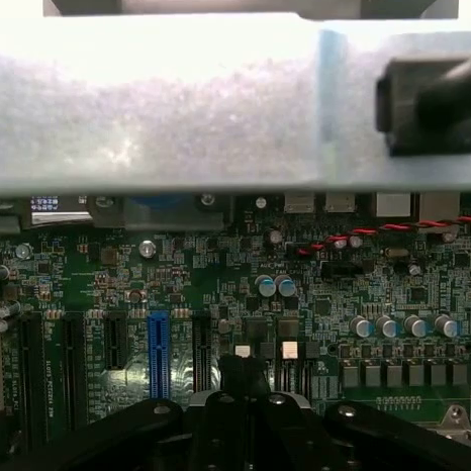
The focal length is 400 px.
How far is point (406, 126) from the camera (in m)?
0.04
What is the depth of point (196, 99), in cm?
3.8
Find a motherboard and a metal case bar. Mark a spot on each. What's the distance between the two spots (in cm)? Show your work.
Motherboard: pixel (188, 279), depth ~ 19.1 cm
Metal case bar: pixel (107, 107), depth ~ 3.8 cm
Gap in the image plane ~ 3.4 cm
Depth gap = 19.1 - 3.8 = 15.3 cm
Distance = sqrt(gap in the image plane**2 + depth gap**2) = sqrt(3.4**2 + 15.3**2) = 15.7 cm
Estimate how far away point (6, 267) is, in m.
0.19
